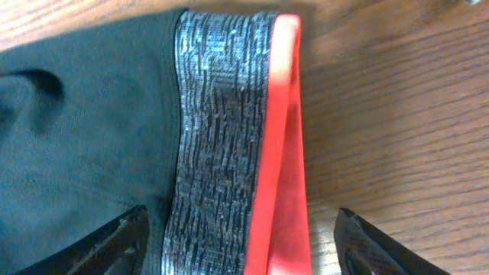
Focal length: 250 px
In the left-right direction, the black garment at <90, 98> is displaced from the claw by 3.2 inches to the left.
Only counting the approach direction, the black garment at <90, 98> is forward of the fingertip plane by 2.1 inches.
The up/down offset of the black garment at <90, 98> from the tool axis, in the end effector's frame, is 1.4 inches up.
